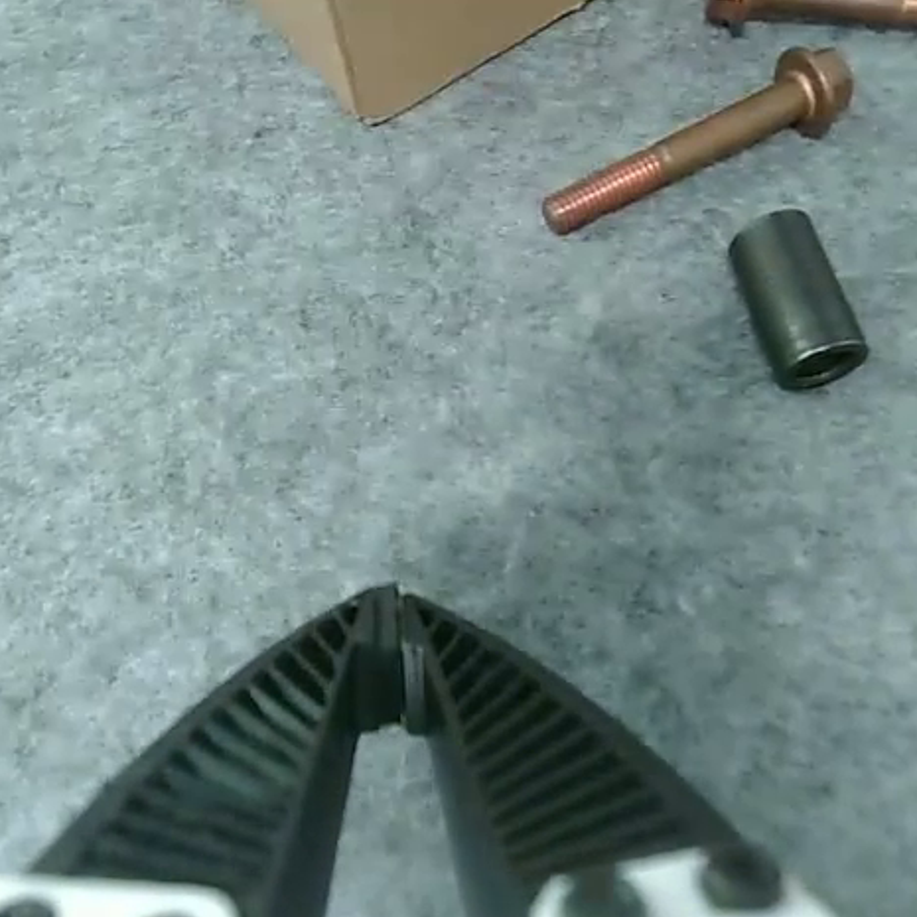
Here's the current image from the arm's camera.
What is the longest measurement of the sleeve at (795, 298)? No need to be exact.
=> 4 cm
How far into the scene is the bolt at (703, 139), counting from the camera? No need to be exact.
=> 21 cm
